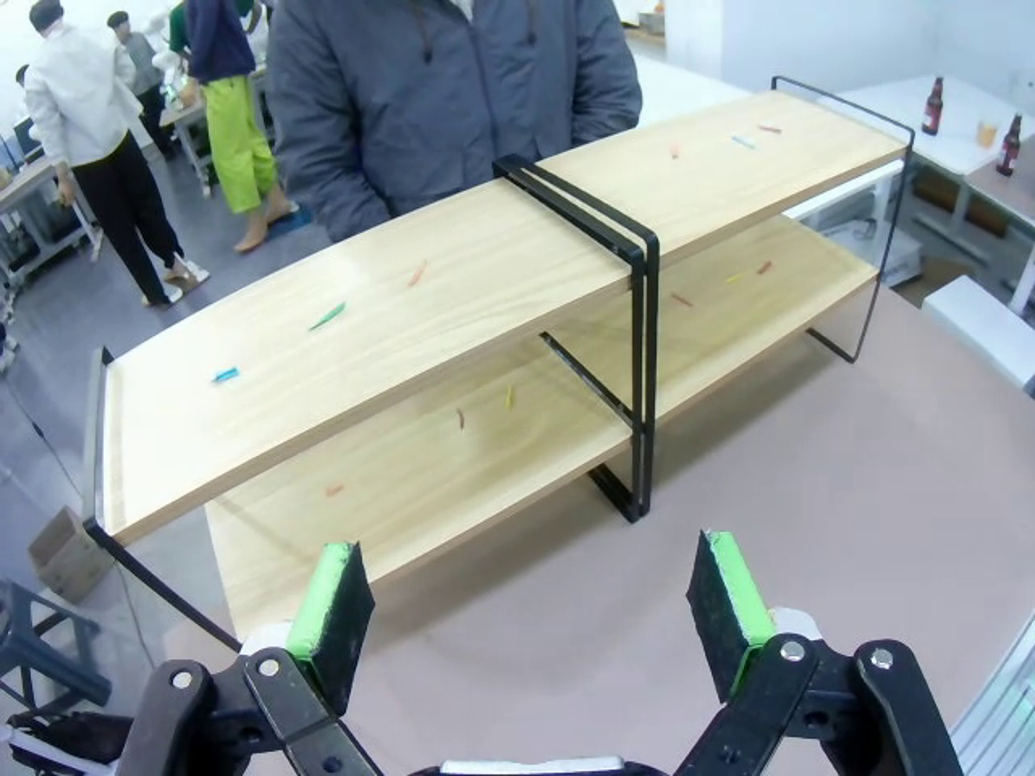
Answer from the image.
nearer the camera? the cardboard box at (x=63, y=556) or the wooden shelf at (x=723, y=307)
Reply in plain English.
The wooden shelf is closer.
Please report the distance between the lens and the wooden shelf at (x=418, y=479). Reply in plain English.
Approximately 532 millimetres.
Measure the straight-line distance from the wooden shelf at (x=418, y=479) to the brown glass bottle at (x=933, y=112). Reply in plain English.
1926 millimetres or so.
